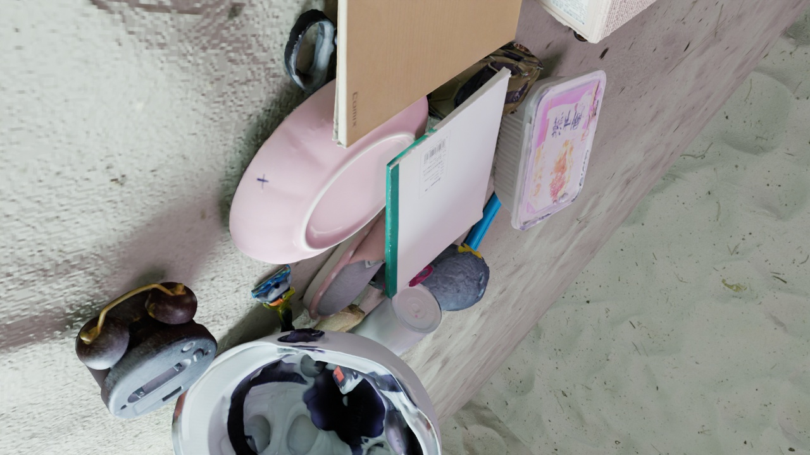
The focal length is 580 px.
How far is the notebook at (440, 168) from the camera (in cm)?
54.1
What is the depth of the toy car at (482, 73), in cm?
53.5
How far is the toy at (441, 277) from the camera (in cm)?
83.0
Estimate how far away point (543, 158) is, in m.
0.645
